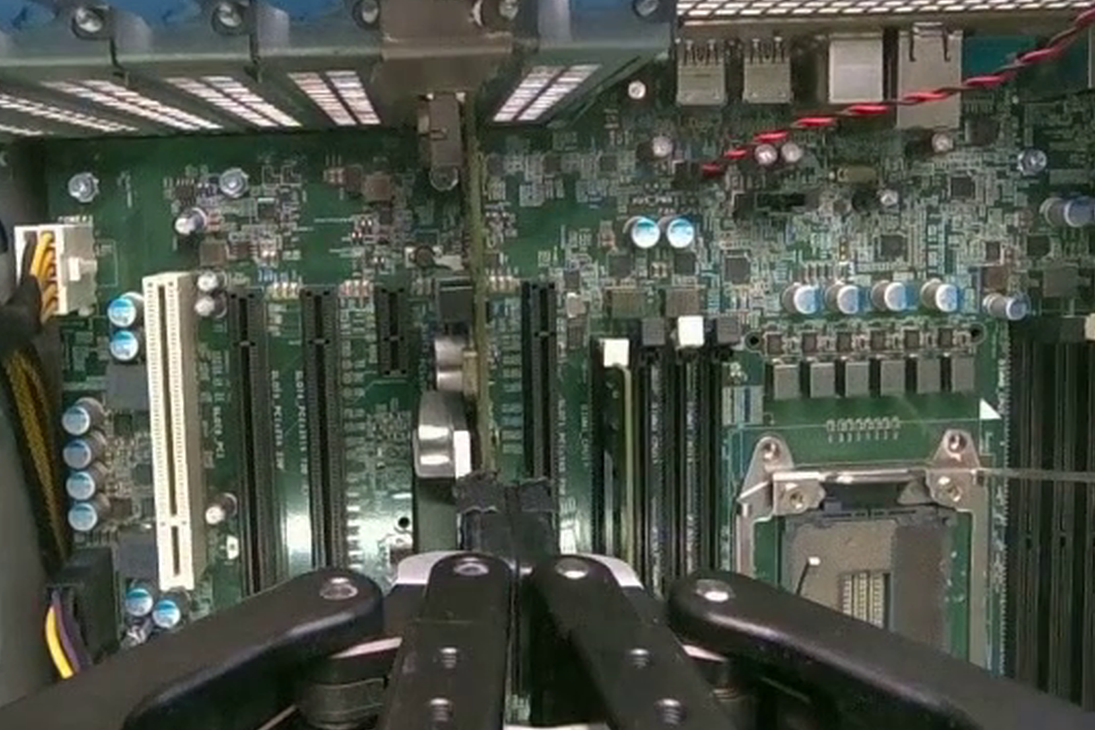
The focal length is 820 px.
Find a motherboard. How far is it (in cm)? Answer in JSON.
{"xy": [747, 368], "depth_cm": 23.5}
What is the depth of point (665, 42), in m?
0.121
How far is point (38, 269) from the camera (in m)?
0.195
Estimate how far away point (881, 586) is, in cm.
23.9
